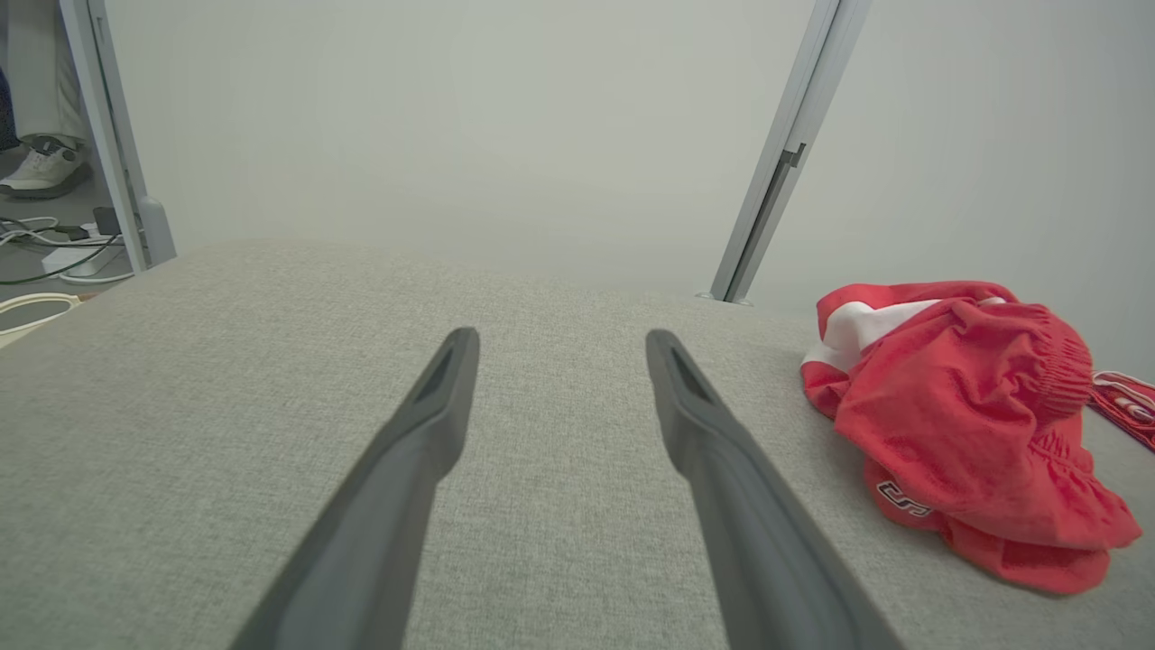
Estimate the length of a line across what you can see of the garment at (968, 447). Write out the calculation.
Actual span ≈ 16.7 cm
Opposite edges: (921, 284), (1007, 579)
Span in pixels = √((1007 - 921)² + (579 - 284)²) = 307 px
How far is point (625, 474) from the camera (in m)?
0.229
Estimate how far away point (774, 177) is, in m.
0.681
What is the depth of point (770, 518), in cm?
6.0
